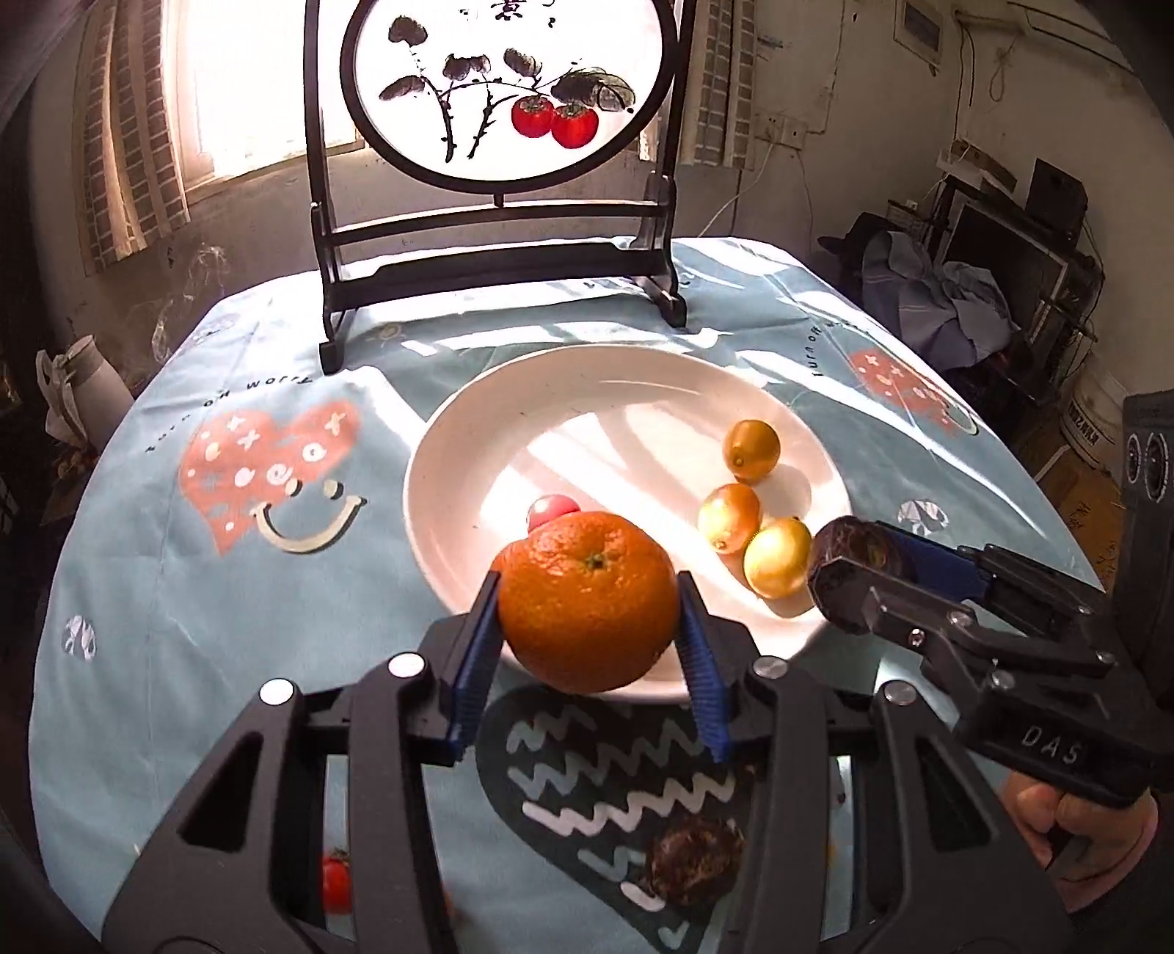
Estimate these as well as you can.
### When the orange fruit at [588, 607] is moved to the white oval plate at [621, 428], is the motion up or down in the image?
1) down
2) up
2

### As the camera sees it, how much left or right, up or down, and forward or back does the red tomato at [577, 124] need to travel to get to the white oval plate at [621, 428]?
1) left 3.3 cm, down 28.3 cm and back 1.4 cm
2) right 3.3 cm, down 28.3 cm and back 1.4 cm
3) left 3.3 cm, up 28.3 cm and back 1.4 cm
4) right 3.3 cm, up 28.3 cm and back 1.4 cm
2

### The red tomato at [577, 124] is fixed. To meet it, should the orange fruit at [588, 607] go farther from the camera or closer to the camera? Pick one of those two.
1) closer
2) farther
2

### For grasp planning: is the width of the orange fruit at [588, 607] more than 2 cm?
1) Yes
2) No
1

